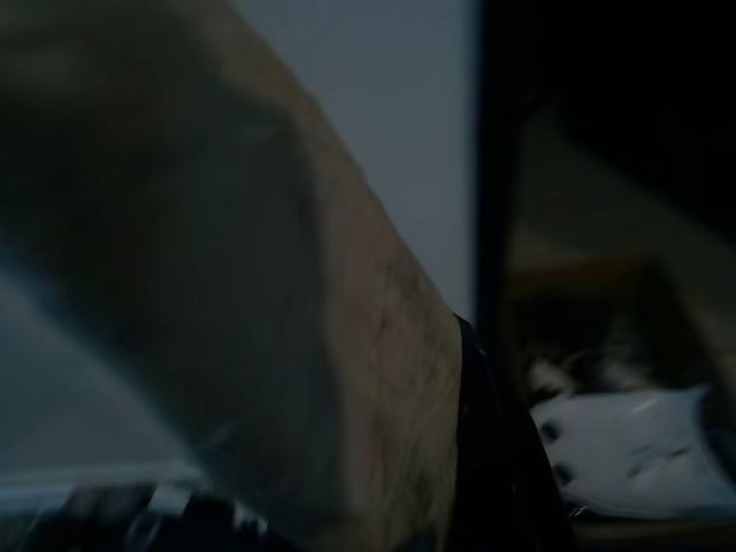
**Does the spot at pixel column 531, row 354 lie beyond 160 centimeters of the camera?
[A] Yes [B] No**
[B] No

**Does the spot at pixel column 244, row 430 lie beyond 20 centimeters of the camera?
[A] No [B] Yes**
[A] No

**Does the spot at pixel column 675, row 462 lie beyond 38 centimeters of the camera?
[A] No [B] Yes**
[B] Yes

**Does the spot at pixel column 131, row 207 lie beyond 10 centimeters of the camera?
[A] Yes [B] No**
[B] No

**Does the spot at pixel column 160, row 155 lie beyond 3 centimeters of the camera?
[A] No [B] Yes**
[B] Yes

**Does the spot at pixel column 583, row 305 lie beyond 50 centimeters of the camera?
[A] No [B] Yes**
[B] Yes

